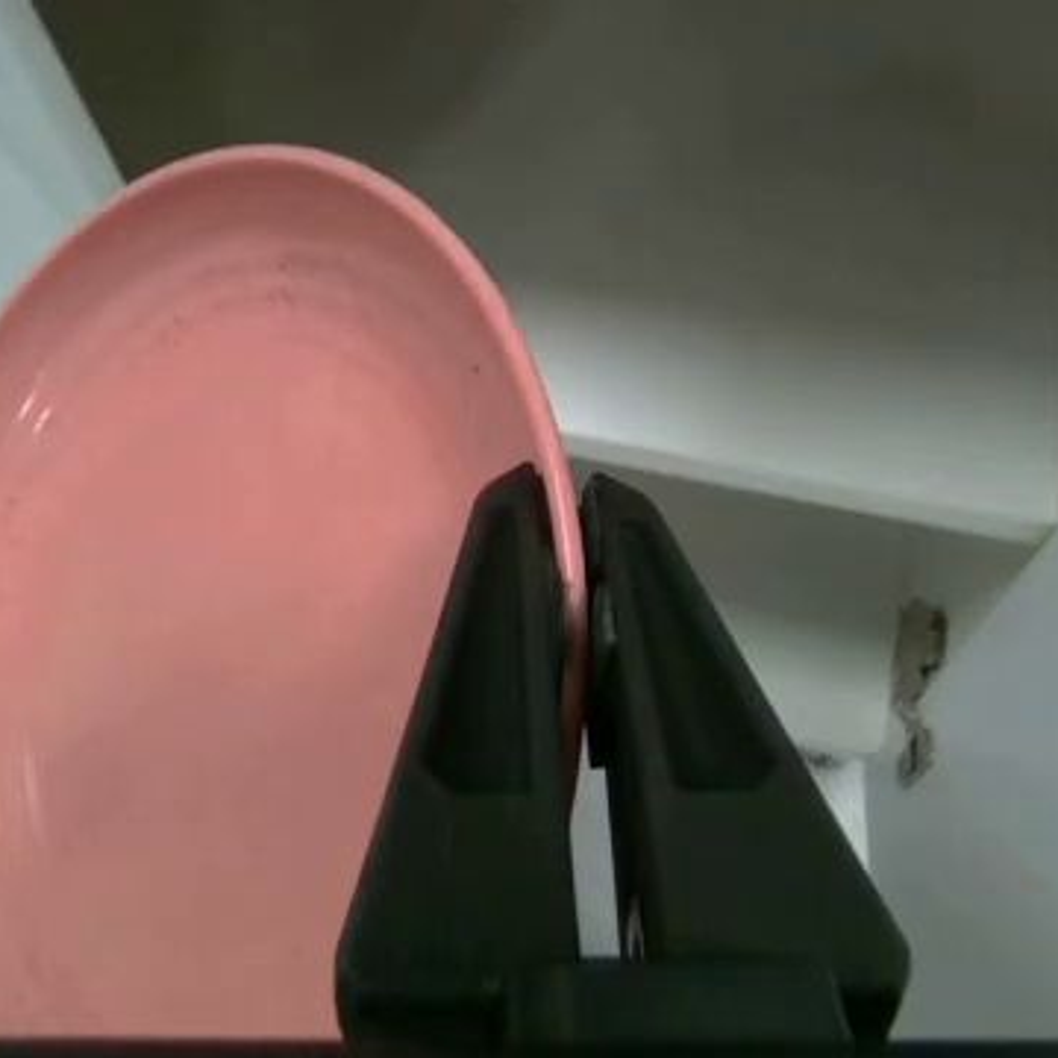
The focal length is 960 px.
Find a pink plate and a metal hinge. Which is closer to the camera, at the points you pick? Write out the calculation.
Pink plate: pixel (245, 407), depth ≈ 16.8 cm
Metal hinge: pixel (924, 618), depth ≈ 53.1 cm
Comparison: 16.8 < 53.1
Closer to the camera: pink plate
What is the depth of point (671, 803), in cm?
7.8
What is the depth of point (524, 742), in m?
0.09
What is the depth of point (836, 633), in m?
0.63
